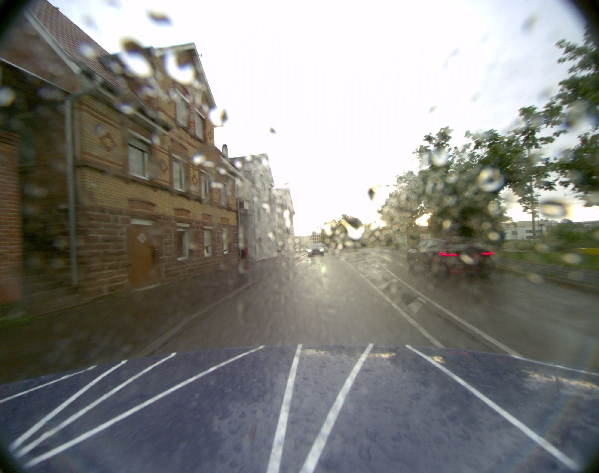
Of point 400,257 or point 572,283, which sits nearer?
point 572,283

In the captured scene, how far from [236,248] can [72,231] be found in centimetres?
858

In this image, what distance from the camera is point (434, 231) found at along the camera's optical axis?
661 inches

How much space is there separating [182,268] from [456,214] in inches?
586

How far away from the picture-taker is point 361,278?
857 cm

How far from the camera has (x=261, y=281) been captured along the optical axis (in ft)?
27.4

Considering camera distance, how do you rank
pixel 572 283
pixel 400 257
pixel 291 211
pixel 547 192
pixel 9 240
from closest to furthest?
pixel 9 240 → pixel 572 283 → pixel 547 192 → pixel 400 257 → pixel 291 211

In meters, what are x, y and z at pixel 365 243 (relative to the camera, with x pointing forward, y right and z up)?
(69.82, 21.51, -1.45)

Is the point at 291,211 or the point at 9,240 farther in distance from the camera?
the point at 291,211

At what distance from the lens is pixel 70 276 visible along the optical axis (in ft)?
17.0

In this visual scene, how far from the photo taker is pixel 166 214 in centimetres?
808

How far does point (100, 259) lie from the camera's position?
5.62m

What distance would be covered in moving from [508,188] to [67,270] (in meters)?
17.0

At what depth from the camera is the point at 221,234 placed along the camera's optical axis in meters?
11.9

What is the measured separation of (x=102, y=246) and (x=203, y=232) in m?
4.96

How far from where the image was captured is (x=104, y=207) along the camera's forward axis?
587 centimetres

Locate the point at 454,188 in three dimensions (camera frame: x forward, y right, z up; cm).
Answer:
(1201, 880, 288)

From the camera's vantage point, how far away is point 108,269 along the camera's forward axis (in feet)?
19.1

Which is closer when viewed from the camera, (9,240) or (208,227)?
(9,240)

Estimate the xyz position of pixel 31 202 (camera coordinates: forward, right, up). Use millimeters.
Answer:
(5471, -7014, 949)

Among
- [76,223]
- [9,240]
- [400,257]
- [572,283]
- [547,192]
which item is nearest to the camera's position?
[9,240]

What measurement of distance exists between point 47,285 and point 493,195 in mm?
17785

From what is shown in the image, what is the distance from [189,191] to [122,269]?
443 cm
